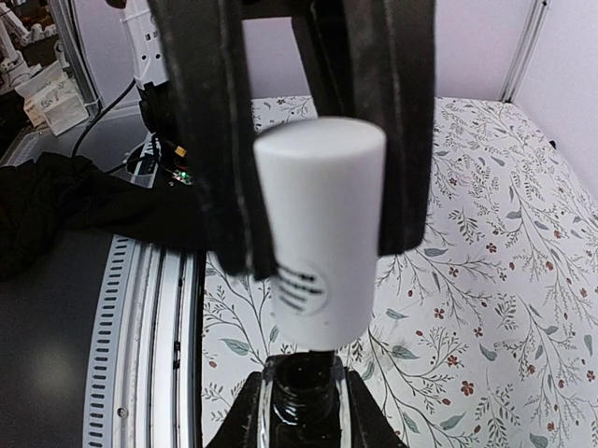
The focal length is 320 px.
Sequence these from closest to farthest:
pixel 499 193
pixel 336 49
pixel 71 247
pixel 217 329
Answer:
pixel 336 49 < pixel 217 329 < pixel 71 247 < pixel 499 193

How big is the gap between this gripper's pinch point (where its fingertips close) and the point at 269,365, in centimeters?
2.2

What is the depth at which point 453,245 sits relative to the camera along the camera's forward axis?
1.273 feet

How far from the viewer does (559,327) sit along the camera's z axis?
304mm

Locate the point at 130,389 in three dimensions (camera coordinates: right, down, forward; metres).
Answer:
(-0.180, 0.179, 0.274)

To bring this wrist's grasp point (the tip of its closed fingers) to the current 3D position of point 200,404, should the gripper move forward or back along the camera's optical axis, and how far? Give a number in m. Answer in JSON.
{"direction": "forward", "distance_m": 0.182}

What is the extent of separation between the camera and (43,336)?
0.982 ft

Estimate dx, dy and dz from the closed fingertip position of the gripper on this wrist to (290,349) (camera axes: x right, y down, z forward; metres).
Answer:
(-0.011, 0.079, 0.217)

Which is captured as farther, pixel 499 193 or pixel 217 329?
pixel 499 193

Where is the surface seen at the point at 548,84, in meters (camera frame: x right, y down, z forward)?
(0.579, -0.320, 0.535)

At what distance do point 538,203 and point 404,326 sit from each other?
1.124 ft

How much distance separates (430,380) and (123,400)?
324mm

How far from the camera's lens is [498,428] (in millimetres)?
242

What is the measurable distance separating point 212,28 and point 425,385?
34.5 centimetres

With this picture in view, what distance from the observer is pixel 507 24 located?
53.3 cm

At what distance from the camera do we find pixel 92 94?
1.854 feet

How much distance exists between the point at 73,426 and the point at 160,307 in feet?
0.60

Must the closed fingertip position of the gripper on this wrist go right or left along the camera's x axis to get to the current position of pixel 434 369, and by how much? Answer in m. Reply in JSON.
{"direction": "right", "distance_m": 0.141}

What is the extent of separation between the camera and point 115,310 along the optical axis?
33.0 centimetres

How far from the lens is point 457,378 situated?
0.28m

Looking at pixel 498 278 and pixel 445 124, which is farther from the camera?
pixel 445 124

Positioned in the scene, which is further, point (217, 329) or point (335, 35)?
point (217, 329)

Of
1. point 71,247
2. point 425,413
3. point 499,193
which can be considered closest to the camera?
point 425,413

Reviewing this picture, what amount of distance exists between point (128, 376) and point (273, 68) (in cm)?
58.4

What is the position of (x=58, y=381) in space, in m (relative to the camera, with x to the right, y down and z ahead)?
(-0.284, 0.188, 0.267)

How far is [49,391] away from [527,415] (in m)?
0.55

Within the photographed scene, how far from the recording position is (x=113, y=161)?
0.50 m
